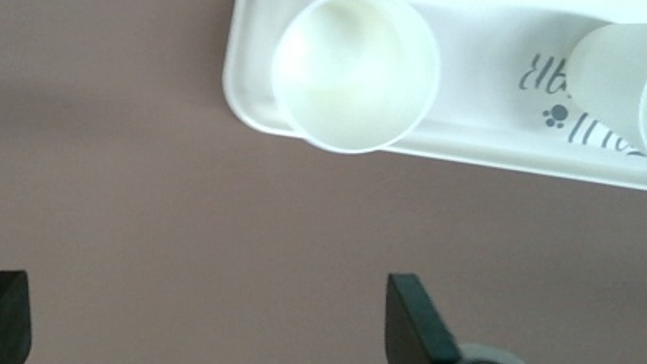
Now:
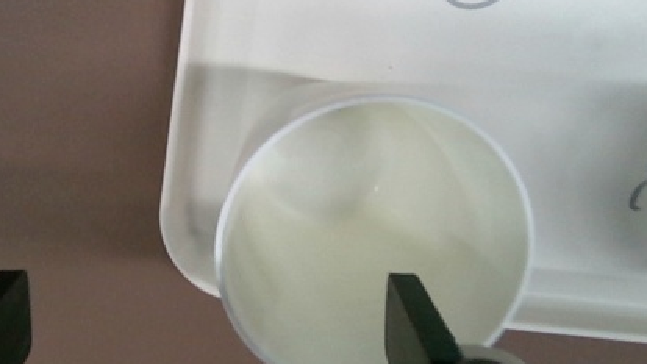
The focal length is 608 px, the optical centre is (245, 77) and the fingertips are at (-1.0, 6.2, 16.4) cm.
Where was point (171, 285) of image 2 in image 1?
[228, 126]
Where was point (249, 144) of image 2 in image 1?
[283, 32]
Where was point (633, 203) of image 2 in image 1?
[522, 85]
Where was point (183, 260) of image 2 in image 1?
[237, 106]
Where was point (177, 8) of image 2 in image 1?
out of view
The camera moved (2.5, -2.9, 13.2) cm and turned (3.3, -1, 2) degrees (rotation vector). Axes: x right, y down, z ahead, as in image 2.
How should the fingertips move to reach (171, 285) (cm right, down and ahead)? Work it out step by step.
Same point in image 1: (228, 126)
Lens distortion: small
With the camera's turn undone = (228, 126) rotated by (-3.3, 1, -2) degrees = (241, 162)
Shift in y = 162 − 285 = -123 px
Pixels from centre = 162 − 77 = 85 px
Depth = (focal length × move down − pixels from centre × move ahead) ÷ shift = (608 × (-2.9) − 85 × 13.2) ÷ (-123) = (-1763.2 − 1122) ÷ (-123) = -2885.2 ÷ (-123) = 23.5 cm
Right of the camera = (x − centre x) × depth ÷ focal length = (171 − 245) × 23.5 ÷ 608 = -2.9 cm
Down from the camera = (y − centre y) × depth ÷ focal length = (285 − 77) × 23.5 ÷ 608 = 8.0 cm
Offset = (right, down, depth) − fingertips = (-2.9, 8.0, 23.5) − (-1.0, 6.2, 16.4) = (-1.9, 1.8, 7.1) cm
Between the fingers? no
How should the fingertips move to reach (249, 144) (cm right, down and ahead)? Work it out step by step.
Same point in image 1: (283, 32)
Lens distortion: small
With the camera's turn undone = (283, 32) rotated by (-3.3, 1, -2) degrees = (293, 66)
Shift in y = 66 − 144 = -78 px
Pixels from centre = 66 − 77 = -11 px
Depth = (focal length × move down − pixels from centre × move ahead) ÷ shift = (608 × (-2.9) − (-11) × 13.2) ÷ (-78) = (-1763.2 − (-145.2)) ÷ (-78) = -1618 ÷ (-78) = 20.7 cm
Right of the camera = (x − centre x) × depth ÷ focal length = (249 − 245) × 20.7 ÷ 608 = 0.1 cm
Down from the camera = (y − centre y) × depth ÷ focal length = (144 − 77) × 20.7 ÷ 608 = 2.3 cm
Offset = (right, down, depth) − fingertips = (0.1, 2.3, 20.7) − (-1.0, 6.2, 16.4) = (1.1, -3.9, 4.3) cm
Between the fingers? no
